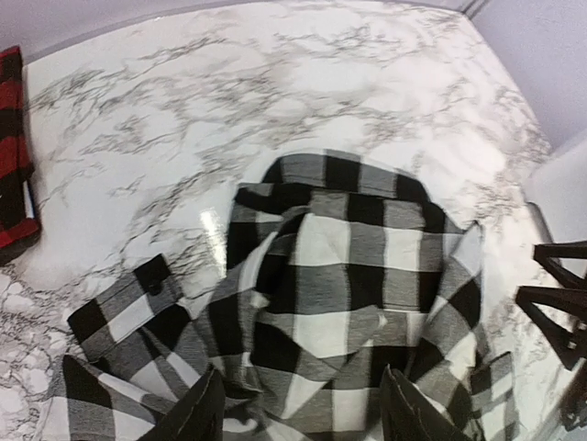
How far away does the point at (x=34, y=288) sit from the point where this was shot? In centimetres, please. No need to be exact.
I'd estimate 19 cm.
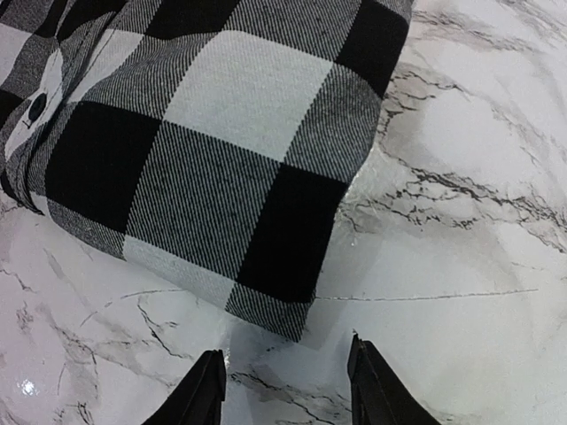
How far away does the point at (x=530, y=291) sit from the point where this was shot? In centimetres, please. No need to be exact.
I'd estimate 10 cm.
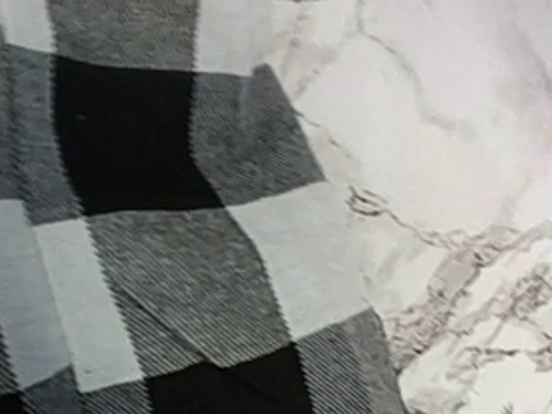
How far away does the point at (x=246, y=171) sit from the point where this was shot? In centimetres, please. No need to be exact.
I'd estimate 17 cm.
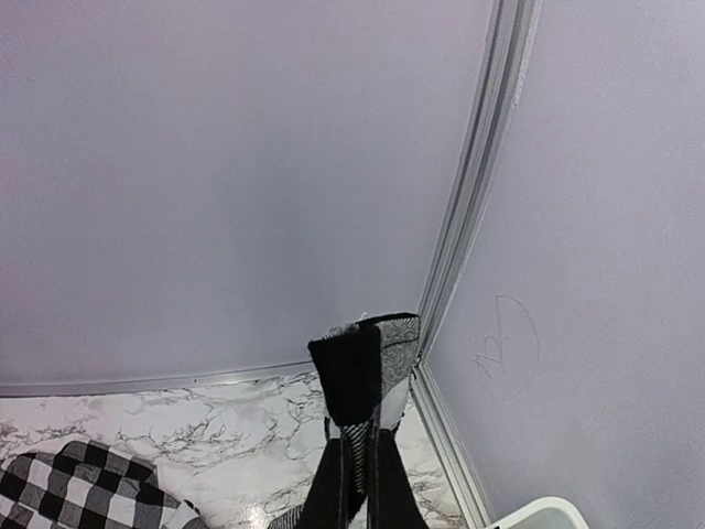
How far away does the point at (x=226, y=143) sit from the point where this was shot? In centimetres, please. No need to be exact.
I'd estimate 36 cm.
